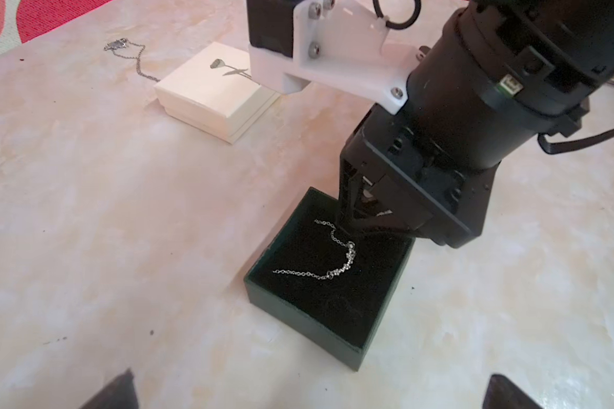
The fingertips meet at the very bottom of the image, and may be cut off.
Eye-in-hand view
Q: Please state the horizontal and vertical adjustment that aligns the gripper's axis with the closed cream cardboard box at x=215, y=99. (in centimetres)
A: left: 8.7 cm, up: 1.1 cm
Q: How far forward must the end effector still travel before its fingertips draw even with the closed cream cardboard box in centimetres?
A: 25.4 cm
